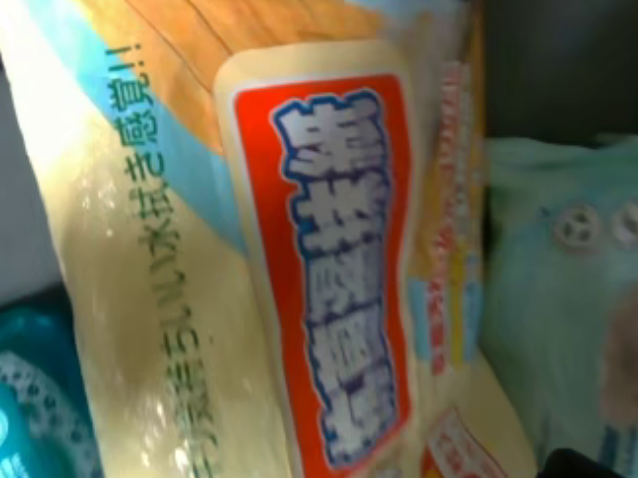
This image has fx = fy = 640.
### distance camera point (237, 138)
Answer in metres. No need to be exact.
Its depth is about 0.12 metres.

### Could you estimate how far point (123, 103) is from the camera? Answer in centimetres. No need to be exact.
Estimated at 11 centimetres.

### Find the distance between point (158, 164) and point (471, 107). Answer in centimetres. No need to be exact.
approx 8 centimetres

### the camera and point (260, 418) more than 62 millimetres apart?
yes

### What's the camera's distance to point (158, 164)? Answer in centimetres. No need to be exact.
The depth is 12 centimetres.

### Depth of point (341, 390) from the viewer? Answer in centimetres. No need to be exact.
Point (341, 390) sits about 14 centimetres away.

